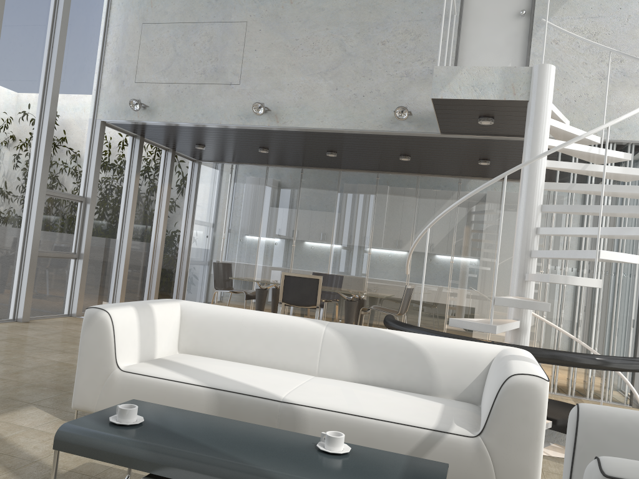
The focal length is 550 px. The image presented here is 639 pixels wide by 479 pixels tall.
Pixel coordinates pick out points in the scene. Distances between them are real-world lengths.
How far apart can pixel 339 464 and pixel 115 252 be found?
7046mm

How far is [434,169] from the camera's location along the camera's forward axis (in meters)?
8.44

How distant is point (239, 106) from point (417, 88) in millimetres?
2216

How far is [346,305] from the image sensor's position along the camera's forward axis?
24.5 feet

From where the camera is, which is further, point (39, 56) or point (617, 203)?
point (39, 56)

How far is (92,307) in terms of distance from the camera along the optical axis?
3282 millimetres

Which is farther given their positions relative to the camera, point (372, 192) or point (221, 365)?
point (372, 192)

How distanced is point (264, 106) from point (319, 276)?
2.24 meters

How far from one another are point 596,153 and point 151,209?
21.8ft

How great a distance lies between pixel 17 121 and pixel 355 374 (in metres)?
5.17

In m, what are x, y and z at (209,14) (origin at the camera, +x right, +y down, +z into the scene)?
(-1.42, -2.92, 7.17)

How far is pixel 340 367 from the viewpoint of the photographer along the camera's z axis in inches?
139

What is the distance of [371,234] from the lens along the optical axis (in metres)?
9.17

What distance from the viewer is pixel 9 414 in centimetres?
330

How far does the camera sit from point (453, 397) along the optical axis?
3.32 metres

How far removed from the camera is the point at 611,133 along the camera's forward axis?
5758 millimetres

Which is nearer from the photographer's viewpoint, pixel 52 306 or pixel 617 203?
pixel 617 203

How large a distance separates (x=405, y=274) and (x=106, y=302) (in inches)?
183

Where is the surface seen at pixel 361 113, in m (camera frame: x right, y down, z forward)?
(0.50, -1.49, 6.52)

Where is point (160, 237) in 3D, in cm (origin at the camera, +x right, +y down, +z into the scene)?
(-266, -4, 923)

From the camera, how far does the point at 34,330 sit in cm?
614

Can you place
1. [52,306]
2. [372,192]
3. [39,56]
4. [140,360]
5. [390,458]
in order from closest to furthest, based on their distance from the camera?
[390,458], [140,360], [39,56], [52,306], [372,192]

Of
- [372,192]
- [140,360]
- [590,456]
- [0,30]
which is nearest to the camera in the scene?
[590,456]
